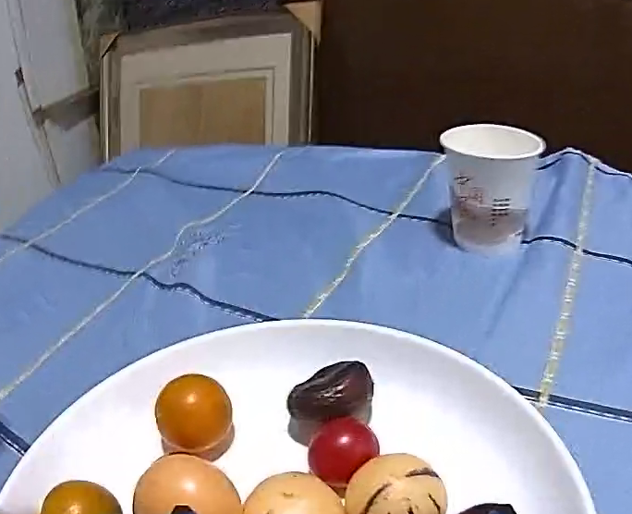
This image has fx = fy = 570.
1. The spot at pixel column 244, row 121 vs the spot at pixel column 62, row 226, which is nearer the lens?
The spot at pixel column 62, row 226.
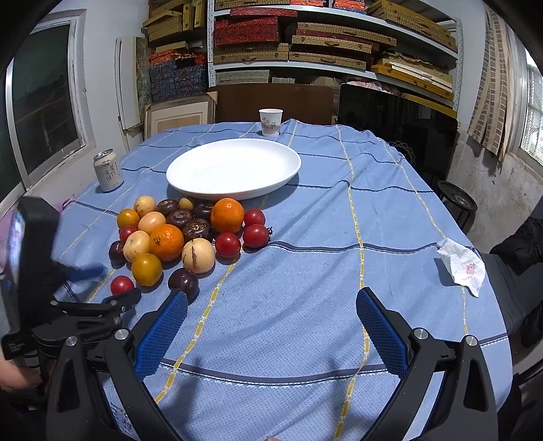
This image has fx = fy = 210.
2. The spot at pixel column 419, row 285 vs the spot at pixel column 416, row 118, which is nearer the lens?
The spot at pixel column 419, row 285.
